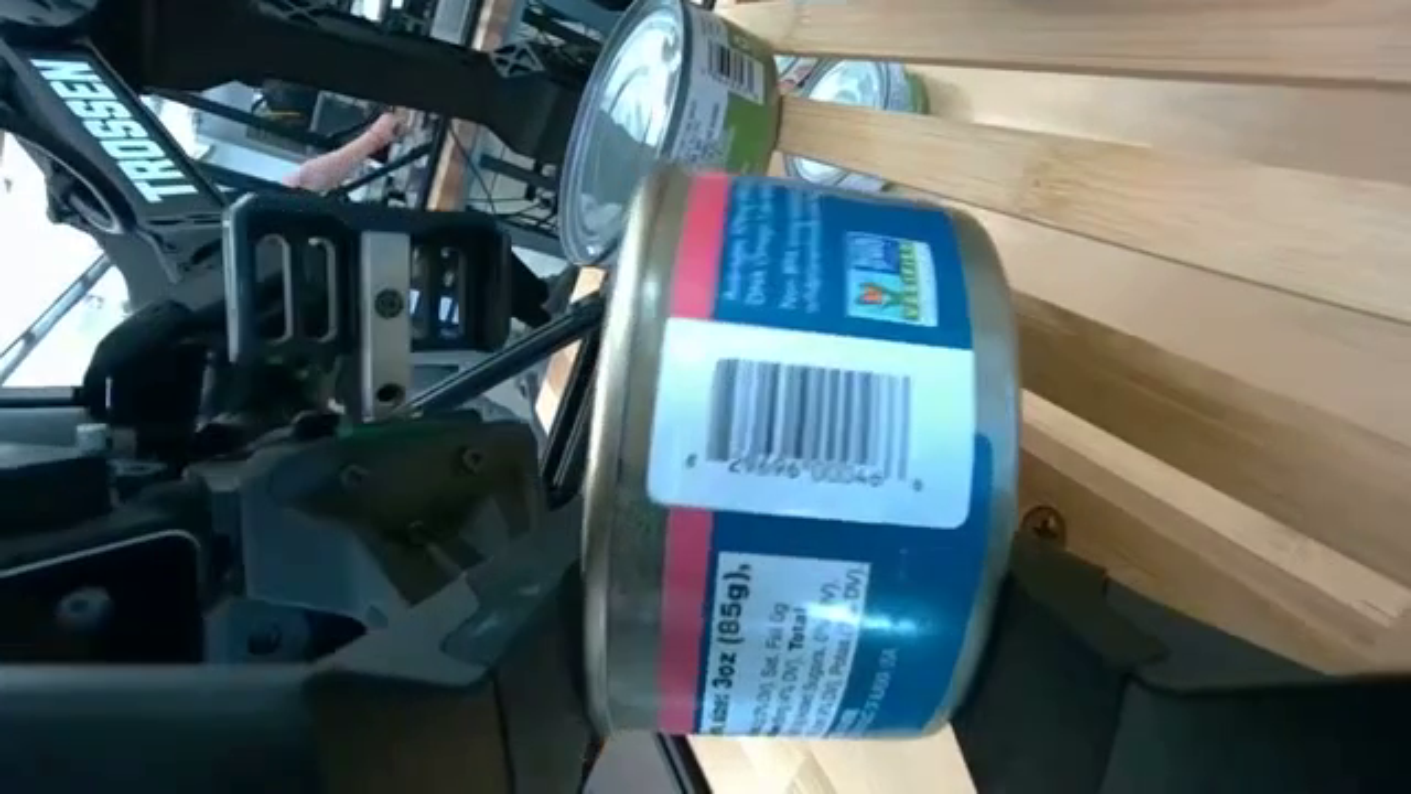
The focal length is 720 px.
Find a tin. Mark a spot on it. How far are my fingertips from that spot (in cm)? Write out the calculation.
Where the fingertips would meet: at (766, 519), depth ≈ 10.9 cm
Tin: at (805, 440), depth ≈ 7.4 cm
Forward = object depth - fingertip depth = 7.4 - 10.9 = -3.5 cm
Right of the fingertips ≈ 0.1 cm
Down from the fingertips ≈ -1.4 cm
Straight-line distance = sqrt(forward^2 + right^2 + down^2) = sqrt((-3.5)^2 + 0.1^2 + (-1.4)^2) = 3.8 cm
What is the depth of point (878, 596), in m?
0.076
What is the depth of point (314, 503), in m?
0.145
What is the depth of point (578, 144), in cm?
24.9
